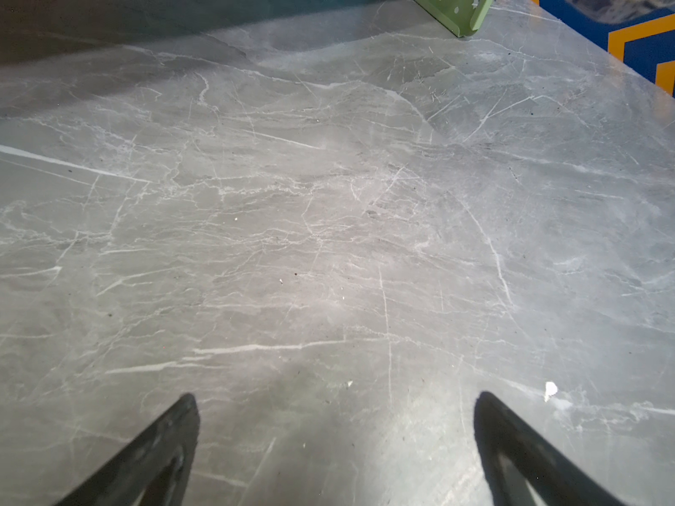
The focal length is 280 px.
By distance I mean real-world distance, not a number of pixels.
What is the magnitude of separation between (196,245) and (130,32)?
0.740ft

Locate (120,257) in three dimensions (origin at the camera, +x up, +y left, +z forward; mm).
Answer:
(-3, 130, 171)

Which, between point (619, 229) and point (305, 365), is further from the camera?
point (619, 229)

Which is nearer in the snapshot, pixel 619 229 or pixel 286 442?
pixel 286 442

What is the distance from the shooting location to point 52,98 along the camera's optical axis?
21.3cm

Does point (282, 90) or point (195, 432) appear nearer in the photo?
point (195, 432)

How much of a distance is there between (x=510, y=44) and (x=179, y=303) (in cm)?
47.5

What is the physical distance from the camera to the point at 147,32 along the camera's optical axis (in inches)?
10.34

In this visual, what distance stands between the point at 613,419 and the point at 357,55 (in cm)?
35.3

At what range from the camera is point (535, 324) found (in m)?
0.20

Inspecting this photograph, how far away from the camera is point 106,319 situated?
0.510 feet

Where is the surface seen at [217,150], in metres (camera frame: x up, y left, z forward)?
(0.073, 0.092, 0.216)

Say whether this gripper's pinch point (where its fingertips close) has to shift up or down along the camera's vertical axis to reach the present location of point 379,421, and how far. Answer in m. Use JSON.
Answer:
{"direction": "down", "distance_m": 0.036}

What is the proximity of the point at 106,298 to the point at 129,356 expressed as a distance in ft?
0.12

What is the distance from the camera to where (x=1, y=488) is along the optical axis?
122 millimetres

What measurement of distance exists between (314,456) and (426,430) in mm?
62

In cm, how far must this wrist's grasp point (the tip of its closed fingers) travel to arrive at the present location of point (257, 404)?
7.3

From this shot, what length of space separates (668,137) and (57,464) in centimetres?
59.5

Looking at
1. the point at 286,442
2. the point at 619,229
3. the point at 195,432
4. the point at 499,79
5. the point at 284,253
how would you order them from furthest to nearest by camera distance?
the point at 499,79 > the point at 619,229 > the point at 284,253 > the point at 286,442 > the point at 195,432

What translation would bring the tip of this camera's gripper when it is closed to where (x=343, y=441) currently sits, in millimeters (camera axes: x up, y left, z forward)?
(-42, -4, 54)

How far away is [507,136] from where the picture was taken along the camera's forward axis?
0.925ft

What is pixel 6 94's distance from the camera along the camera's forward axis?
20.8 centimetres

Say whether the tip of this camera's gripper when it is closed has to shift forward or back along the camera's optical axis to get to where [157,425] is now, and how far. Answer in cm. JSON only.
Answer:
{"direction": "back", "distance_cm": 1.8}

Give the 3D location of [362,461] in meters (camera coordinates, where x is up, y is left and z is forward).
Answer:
(-0.100, -0.013, 0.147)

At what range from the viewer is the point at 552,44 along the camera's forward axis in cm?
39.0

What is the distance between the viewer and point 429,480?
5.84 inches

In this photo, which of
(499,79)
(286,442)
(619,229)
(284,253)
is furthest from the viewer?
(499,79)
